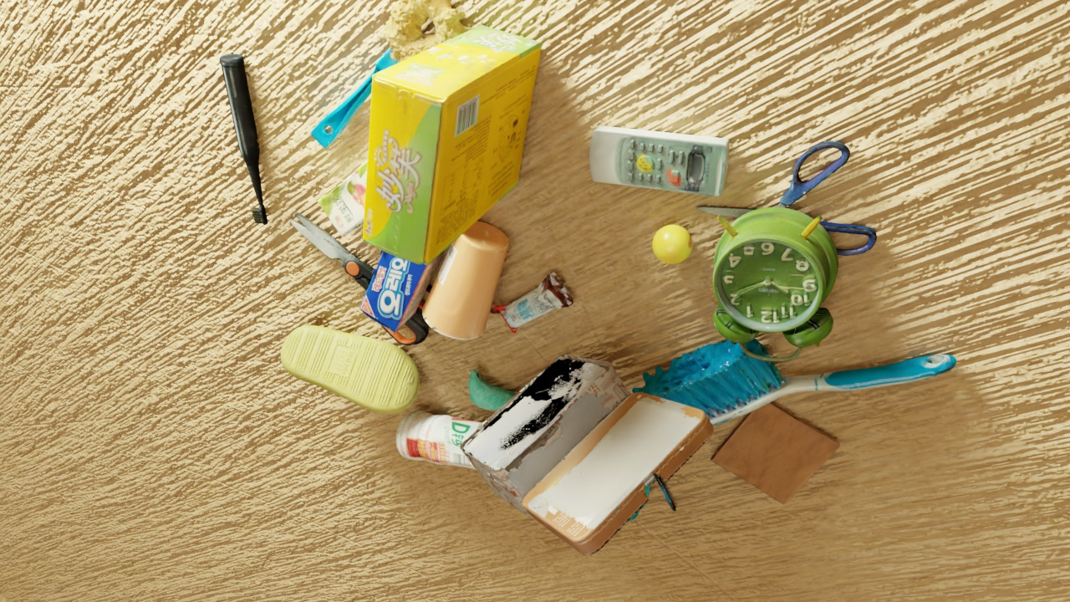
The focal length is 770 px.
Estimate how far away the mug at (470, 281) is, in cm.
87.9
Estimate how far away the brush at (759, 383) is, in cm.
81.2
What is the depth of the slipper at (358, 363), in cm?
103.3
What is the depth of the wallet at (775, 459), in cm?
88.3
